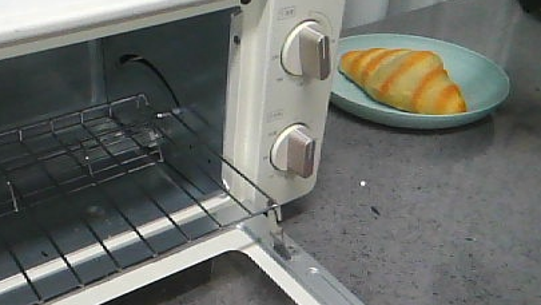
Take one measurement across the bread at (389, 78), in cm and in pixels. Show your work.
Physical span: about 11.0 cm
Endpoints: (348, 76), (454, 83)
Span in the image = sqrt((454 - 348)^2 + (83 - 76)^2) = 106 px
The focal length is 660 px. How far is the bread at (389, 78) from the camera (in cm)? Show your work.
Depth = focal length * physical span / span in the image = 660 * 11.0 / 106 = 68.5 cm
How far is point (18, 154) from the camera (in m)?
0.516
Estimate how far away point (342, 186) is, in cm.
54.8
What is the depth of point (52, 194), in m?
0.487
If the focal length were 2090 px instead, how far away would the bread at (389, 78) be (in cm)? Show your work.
Depth = focal length * physical span / span in the image = 2090 * 11.0 / 106 = 216.9 cm
